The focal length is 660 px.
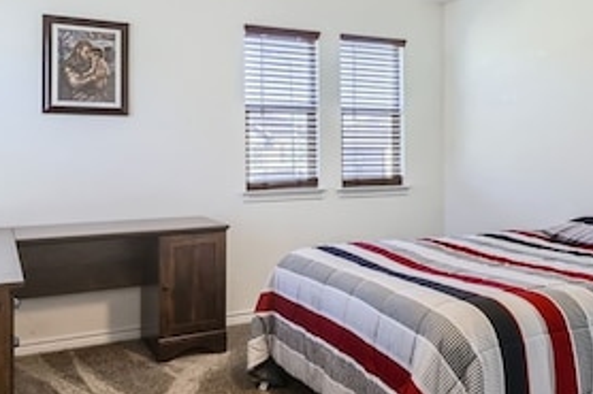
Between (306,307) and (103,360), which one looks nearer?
(306,307)

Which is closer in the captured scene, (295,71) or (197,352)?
(197,352)

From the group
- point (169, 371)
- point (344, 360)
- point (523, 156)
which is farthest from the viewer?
point (523, 156)

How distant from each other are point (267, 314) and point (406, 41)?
2.70 m

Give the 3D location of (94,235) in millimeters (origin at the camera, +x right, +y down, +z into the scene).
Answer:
(-1089, 198, 3750)

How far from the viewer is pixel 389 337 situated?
2461 millimetres

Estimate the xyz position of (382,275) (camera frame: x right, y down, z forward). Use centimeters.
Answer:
(38, 33, 283)

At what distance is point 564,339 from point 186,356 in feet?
7.51

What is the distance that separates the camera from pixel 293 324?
3211 millimetres

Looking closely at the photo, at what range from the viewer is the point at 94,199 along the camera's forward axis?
4.26 metres

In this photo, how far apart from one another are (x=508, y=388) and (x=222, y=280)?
7.02 ft

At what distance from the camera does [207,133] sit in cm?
454

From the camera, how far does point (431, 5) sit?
17.2 ft

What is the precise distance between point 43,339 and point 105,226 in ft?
2.51

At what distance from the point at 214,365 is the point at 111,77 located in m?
1.87

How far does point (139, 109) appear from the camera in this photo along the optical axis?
433 centimetres

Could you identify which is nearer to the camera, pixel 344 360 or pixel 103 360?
pixel 344 360

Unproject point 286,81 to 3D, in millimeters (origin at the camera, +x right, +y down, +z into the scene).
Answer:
(-59, -844, 4780)

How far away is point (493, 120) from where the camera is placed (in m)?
4.81

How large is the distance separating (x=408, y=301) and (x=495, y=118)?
2.74 meters

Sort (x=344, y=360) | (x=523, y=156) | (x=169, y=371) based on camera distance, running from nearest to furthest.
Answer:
(x=344, y=360) < (x=169, y=371) < (x=523, y=156)

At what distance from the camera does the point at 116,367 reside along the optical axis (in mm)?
3821

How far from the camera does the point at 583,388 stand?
7.69ft
